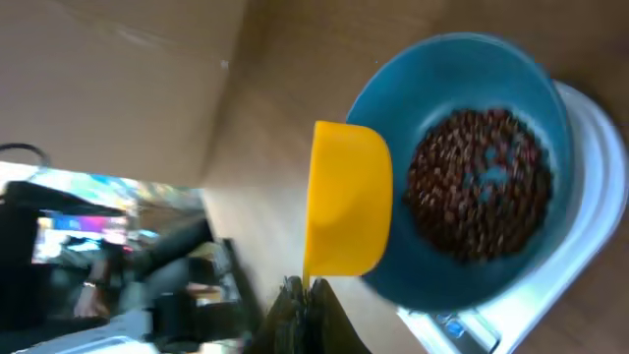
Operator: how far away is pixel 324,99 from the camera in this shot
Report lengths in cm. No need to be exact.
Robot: 48 centimeters.
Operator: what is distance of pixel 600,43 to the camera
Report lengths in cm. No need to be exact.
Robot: About 21 centimeters from the camera.
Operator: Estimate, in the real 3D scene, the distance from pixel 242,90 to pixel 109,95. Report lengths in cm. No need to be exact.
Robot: 34 centimeters or so.
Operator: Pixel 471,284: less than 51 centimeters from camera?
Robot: yes
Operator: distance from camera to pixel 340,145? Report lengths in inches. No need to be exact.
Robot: The camera is 4 inches from pixel 340,145.
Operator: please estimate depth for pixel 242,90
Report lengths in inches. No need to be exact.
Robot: It's 31 inches away.
